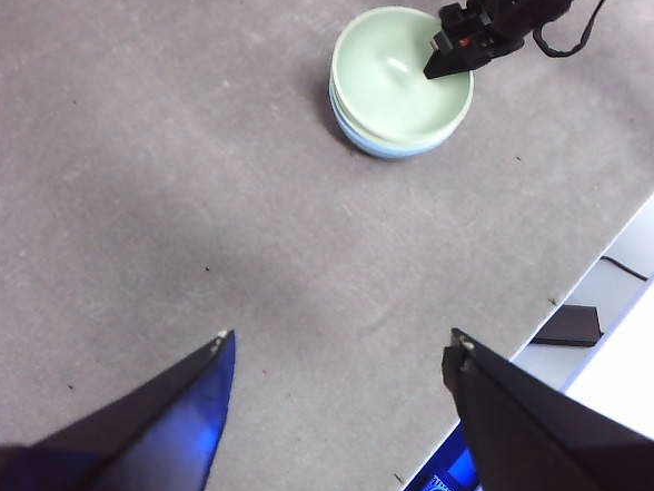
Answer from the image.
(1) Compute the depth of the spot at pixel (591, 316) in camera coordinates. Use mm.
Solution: Relative to the camera, the spot at pixel (591, 316) sits at a depth of 1287mm.
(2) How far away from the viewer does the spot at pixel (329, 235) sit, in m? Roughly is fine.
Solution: The distance between the lens and the spot at pixel (329, 235) is 0.50m.
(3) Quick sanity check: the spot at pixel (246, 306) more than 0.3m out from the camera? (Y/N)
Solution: Y.
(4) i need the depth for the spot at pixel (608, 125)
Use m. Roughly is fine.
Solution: In camera coordinates, the spot at pixel (608, 125) has a depth of 0.58m.
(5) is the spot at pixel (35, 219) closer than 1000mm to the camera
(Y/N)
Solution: Y.
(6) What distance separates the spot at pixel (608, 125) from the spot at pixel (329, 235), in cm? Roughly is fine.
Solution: The straight-line distance between the spot at pixel (608, 125) and the spot at pixel (329, 235) is 36cm.
